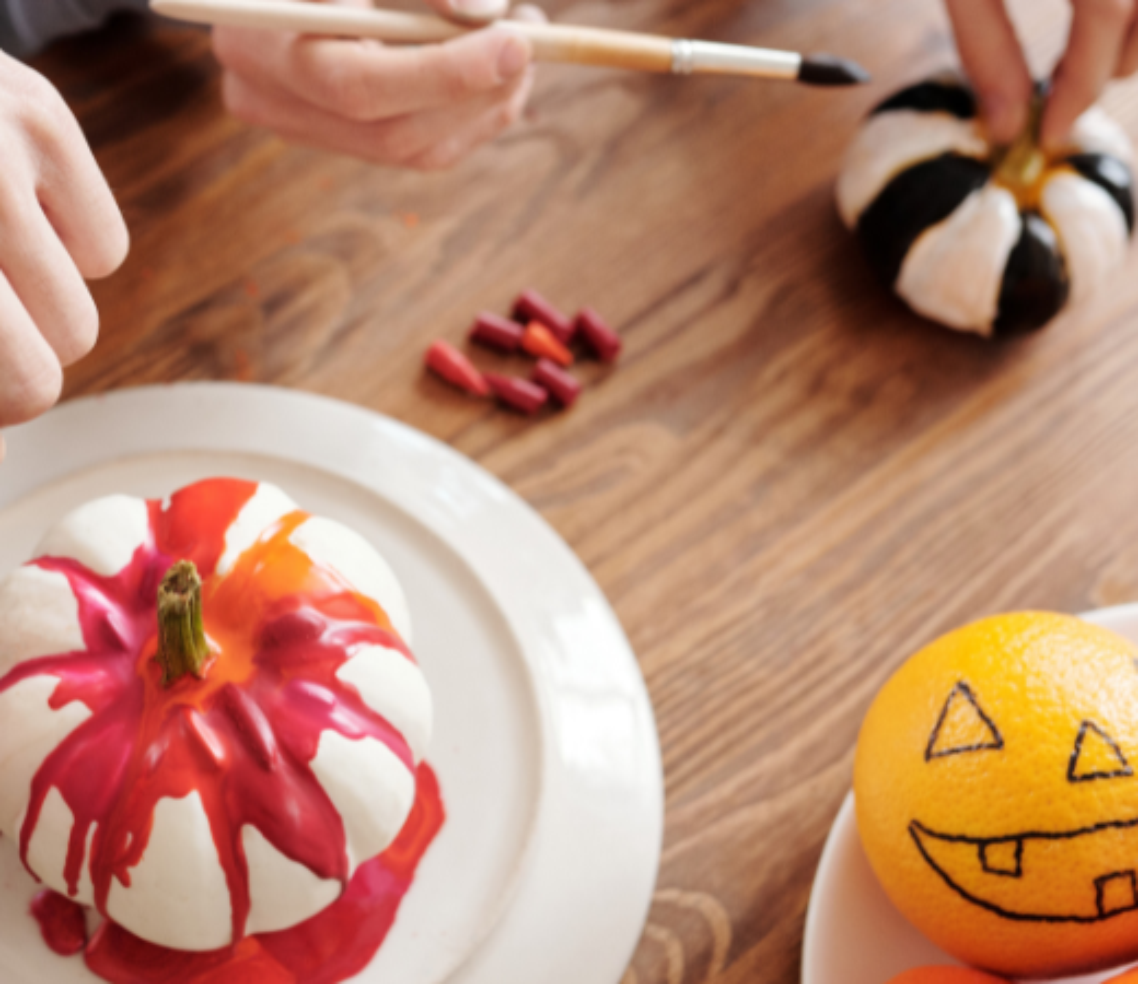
Can u tell how long the pumpkin stem near (180, 624) is Approximately 2.4cm
I'm about to grab the black and white painted pumpkin near (985, 211). How wide is it? Approximately 8.3cm
Hey, which is nearer the camera, the wooden paintbrush handle or the pumpkin stem near (180, 624)? The pumpkin stem
What's the length of the vector from the wooden paintbrush handle near (596, 47) to the pumpkin stem near (180, 624)? Approximately 18.7cm
Does a 2.1cm opening suffice to grasp the wooden paintbrush handle across its width? Yes
Is the pumpkin stem near (180, 624)'s width under 2cm? Yes
